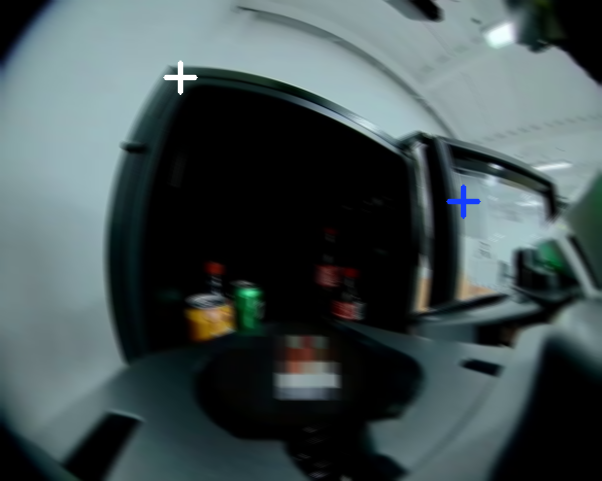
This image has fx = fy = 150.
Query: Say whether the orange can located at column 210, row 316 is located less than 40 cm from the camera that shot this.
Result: yes
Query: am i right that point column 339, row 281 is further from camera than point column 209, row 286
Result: yes
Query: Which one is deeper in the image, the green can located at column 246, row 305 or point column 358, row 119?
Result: green can located at column 246, row 305
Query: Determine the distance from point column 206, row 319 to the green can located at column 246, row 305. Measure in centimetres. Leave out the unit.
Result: 11.6
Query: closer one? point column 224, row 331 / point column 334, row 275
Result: point column 224, row 331
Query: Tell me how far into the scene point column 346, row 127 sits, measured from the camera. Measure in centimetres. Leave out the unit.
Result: 15.4
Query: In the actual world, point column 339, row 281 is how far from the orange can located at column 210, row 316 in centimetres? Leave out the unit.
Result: 23.5
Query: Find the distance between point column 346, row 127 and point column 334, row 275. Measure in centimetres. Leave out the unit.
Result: 26.0
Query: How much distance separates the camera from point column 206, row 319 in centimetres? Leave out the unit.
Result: 16.0
